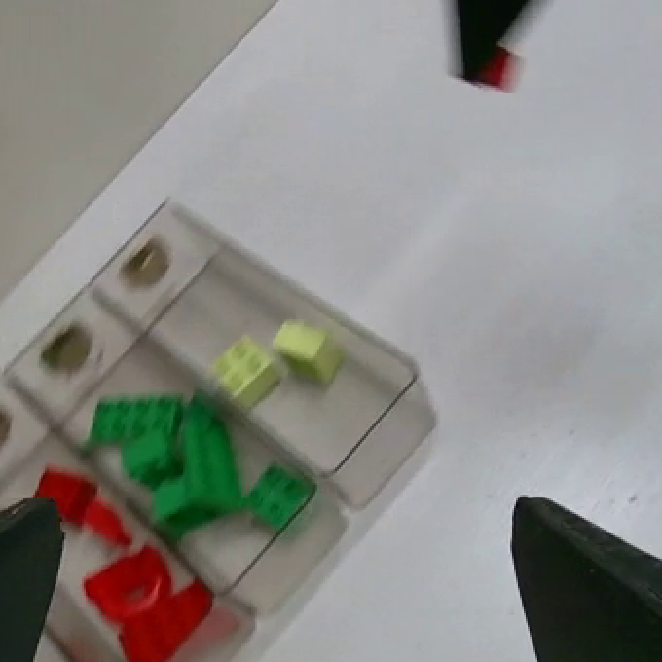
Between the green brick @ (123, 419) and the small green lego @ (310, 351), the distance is 141 millimeters.
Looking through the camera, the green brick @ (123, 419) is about 512 millimeters away.
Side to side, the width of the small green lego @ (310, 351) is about 44 millimeters.
